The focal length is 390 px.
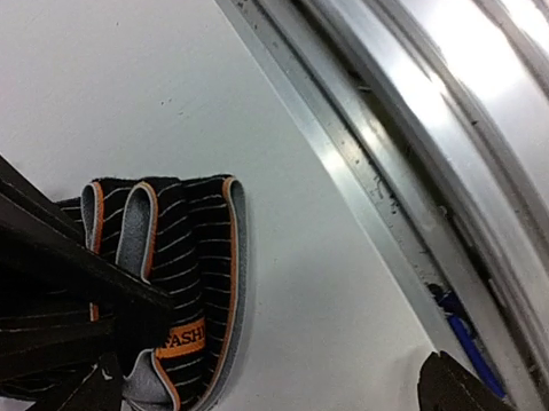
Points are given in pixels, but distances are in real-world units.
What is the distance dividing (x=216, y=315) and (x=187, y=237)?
26mm

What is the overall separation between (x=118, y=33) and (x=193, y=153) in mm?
65

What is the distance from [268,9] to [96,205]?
0.296 ft

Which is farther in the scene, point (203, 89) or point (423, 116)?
point (203, 89)

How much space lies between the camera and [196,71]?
134 mm

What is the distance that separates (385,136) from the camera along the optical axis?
13.0 centimetres

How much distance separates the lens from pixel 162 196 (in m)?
0.115

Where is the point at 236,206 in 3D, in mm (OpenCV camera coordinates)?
(-12, 0, 122)

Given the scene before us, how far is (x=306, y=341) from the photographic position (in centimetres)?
12.4

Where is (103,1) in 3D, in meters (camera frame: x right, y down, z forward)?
(-0.076, -0.090, 0.146)

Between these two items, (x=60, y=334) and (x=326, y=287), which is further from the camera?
(x=326, y=287)

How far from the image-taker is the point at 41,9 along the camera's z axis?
6.12 inches

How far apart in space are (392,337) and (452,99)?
0.076m

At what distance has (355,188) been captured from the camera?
0.410ft

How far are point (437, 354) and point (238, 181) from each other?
0.081 metres

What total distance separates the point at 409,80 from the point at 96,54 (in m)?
0.125

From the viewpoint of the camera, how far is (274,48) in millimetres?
130

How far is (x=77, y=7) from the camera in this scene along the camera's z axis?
15.0 centimetres

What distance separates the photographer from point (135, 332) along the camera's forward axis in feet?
0.344

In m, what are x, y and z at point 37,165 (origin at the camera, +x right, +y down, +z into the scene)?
(-0.106, -0.016, 0.152)
